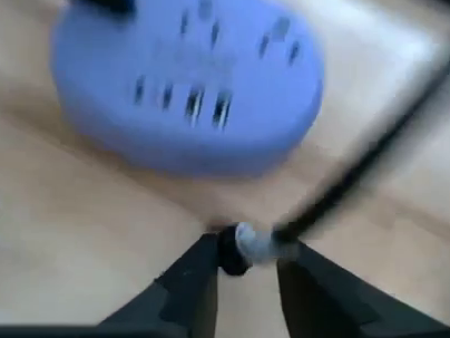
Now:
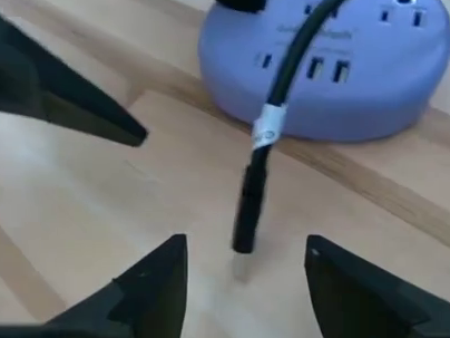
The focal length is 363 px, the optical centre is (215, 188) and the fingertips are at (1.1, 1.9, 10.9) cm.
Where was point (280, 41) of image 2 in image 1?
[153, 63]
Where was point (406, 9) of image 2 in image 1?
[282, 41]
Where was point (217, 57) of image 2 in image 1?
[80, 80]
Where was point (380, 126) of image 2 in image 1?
[255, 168]
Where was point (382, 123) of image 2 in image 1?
[258, 165]
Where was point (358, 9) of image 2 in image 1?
[236, 33]
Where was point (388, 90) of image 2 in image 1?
[268, 135]
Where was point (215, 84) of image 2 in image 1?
[77, 112]
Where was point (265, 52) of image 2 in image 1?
[138, 76]
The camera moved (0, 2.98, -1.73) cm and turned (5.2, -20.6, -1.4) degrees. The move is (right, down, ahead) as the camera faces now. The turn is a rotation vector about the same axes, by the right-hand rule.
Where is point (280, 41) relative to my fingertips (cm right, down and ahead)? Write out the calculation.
Match in image 1: (153, 63)
Lens distortion: small
With the camera's turn undone = (153, 63) rotated by (-5.2, 20.6, 1.4) degrees = (288, 99)
Parallax in y = 99 - 41 = 58 px
Pixels from centre = 99 - 188 = -89 px
Depth = (focal length * move down - pixels from centre * move ahead) / parallax = (363 * 2.98 - (-89) * (-1.73)) / 58 = (1081.74 - 153.97) / 58 = 927.77 / 58 = 16.0 cm
Right of the camera = (x - centre x) * depth / focal length = (280 - 215) * 16.0 / 363 = 2.9 cm
Down from the camera = (y - centre y) * depth / focal length = (41 - 188) * 16.0 / 363 = -6.5 cm
From the fingertips = (right, down, depth) - fingertips = (2.9, -6.5, 16.0) - (1.1, 1.9, 10.9) = (1.8, -8.4, 5.1) cm
Is that point where the fingertips would close? no
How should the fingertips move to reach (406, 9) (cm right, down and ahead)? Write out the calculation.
Match in image 1: (282, 41)
Lens distortion: small
With the camera's turn undone = (282, 41) rotated by (-5.2, 20.6, 1.4) degrees = (432, 64)
Parallax in y = 64 - 9 = 55 px
Pixels from centre = 64 - 188 = -124 px
Depth = (focal length * move down - pixels from centre * move ahead) / parallax = (363 * 2.98 - (-124) * (-1.73)) / 55 = (1081.74 - 214.52) / 55 = 867.22 / 55 = 15.8 cm
Right of the camera: about 8.5 cm
Down from the camera: about -7.8 cm
From the fingertips = (right, down, depth) - fingertips = (8.5, -7.8, 15.8) - (1.1, 1.9, 10.9) = (7.4, -9.7, 4.9) cm
Is that point where the fingertips would close? no
